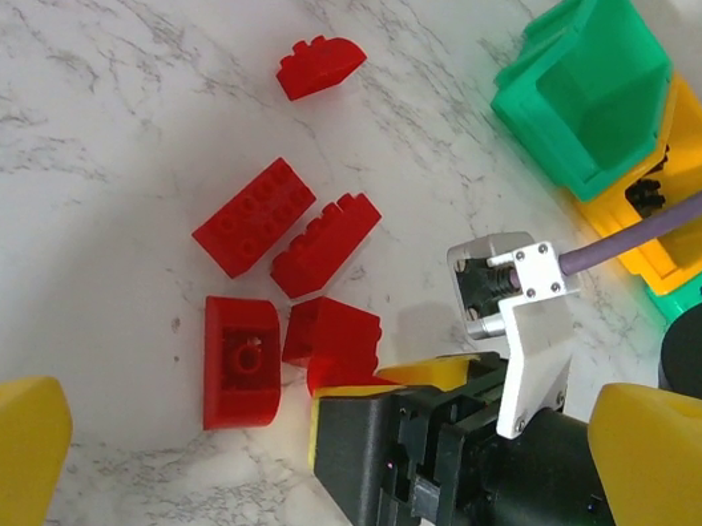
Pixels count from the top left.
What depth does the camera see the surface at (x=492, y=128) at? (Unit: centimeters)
44.1 centimeters
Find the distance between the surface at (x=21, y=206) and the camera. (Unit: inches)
8.7 inches
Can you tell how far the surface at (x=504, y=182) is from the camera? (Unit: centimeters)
43.2 centimeters
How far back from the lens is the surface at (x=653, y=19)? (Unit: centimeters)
63.2 centimeters
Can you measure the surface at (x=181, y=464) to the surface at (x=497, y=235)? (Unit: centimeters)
17.2 centimeters
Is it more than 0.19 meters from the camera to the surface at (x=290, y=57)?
yep
